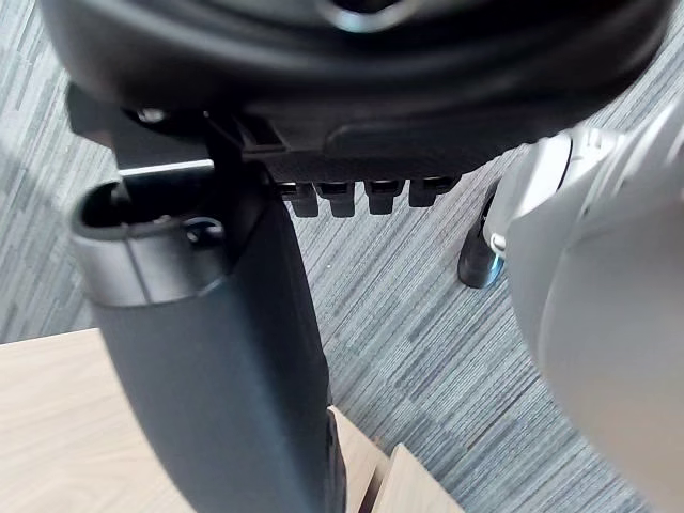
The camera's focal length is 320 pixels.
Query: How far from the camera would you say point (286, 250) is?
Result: About 6.9 centimeters.
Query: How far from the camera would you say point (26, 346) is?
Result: About 36.7 centimeters.
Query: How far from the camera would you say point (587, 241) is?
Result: About 17.5 centimeters.
